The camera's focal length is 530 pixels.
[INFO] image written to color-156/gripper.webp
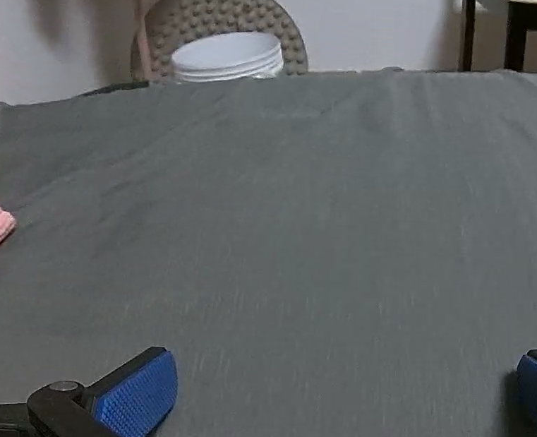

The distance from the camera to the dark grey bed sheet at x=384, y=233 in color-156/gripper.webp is 23cm.
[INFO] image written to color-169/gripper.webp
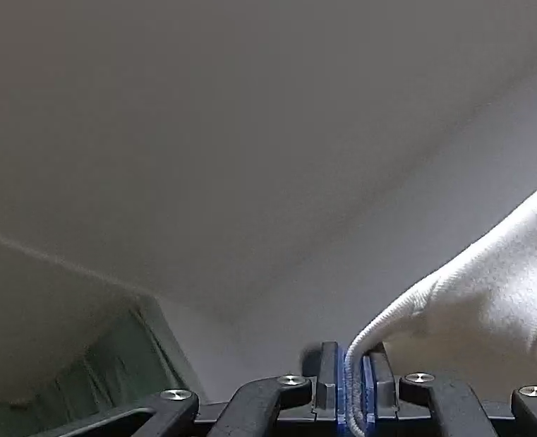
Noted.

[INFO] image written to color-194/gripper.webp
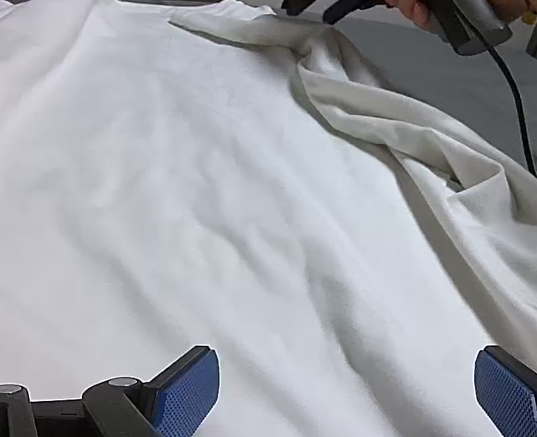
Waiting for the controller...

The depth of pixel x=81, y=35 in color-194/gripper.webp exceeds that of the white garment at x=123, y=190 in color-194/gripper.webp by 13cm.
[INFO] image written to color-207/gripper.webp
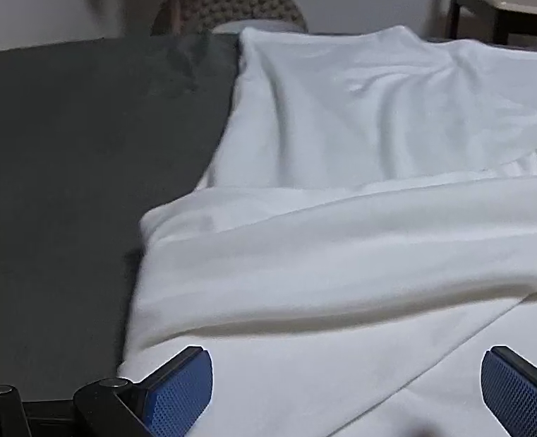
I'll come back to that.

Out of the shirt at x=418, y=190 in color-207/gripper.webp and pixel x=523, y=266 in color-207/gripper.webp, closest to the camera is pixel x=523, y=266 in color-207/gripper.webp.
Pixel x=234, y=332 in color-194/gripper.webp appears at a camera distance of 21cm.
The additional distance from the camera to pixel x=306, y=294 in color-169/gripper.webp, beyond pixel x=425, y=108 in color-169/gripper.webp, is 29cm.
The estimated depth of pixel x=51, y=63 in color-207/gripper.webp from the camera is 49cm.
